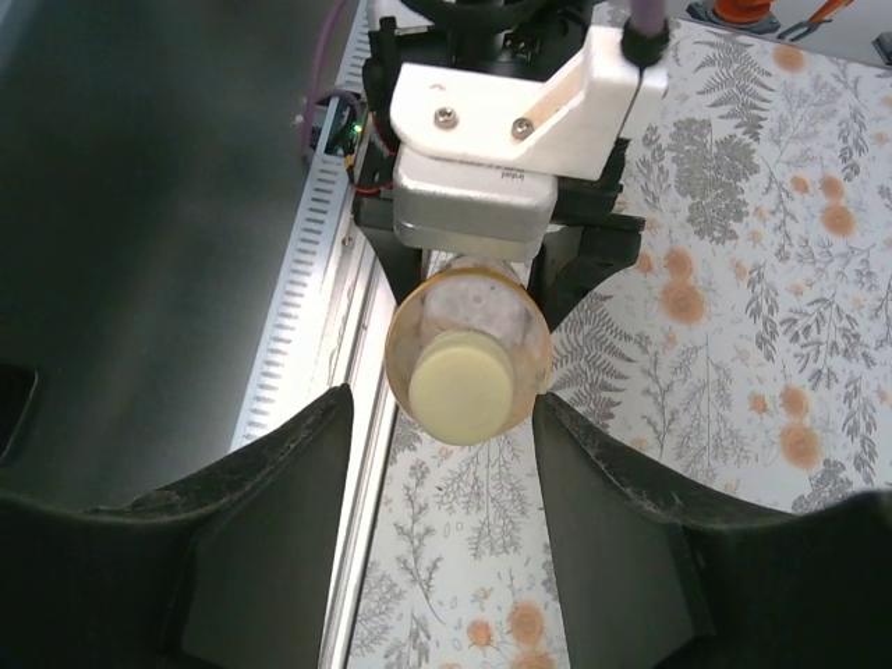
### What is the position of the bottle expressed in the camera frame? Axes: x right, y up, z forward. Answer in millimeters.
(-9, 1, 182)

